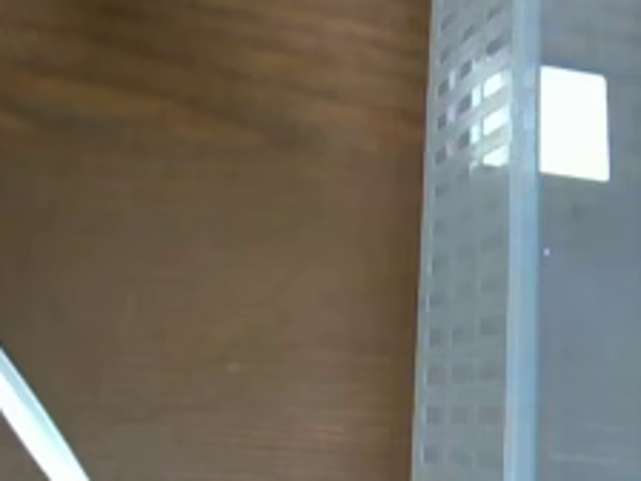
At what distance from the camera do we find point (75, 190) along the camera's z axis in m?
0.323

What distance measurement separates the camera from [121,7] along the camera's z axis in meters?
0.341

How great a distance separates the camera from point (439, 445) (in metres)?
0.327

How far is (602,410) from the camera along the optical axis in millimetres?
380

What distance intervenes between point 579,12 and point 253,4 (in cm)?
14.3

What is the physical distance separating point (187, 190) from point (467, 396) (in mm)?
120

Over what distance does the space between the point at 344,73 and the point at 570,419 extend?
0.158 meters

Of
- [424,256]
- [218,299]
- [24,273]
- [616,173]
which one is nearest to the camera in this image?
[24,273]

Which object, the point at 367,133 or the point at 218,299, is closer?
the point at 218,299

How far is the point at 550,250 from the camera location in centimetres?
38.4

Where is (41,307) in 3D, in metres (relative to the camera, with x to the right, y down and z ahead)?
(-0.096, 0.023, 0.311)

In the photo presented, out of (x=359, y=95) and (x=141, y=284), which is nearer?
(x=141, y=284)

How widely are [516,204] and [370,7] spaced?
13.3cm

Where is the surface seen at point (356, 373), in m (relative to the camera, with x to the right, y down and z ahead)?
(0.011, 0.048, 0.348)

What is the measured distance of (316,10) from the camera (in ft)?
1.214

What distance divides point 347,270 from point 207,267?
5.4 cm

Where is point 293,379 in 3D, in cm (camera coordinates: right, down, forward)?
(-1.1, 5.0, 33.9)

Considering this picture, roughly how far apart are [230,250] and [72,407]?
0.261 feet

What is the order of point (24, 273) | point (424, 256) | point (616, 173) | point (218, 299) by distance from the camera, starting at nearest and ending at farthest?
1. point (24, 273)
2. point (218, 299)
3. point (424, 256)
4. point (616, 173)

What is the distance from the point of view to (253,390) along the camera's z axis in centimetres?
33.3

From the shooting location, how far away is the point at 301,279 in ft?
1.140

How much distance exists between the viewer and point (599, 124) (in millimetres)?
403

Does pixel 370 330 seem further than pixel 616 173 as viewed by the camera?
No
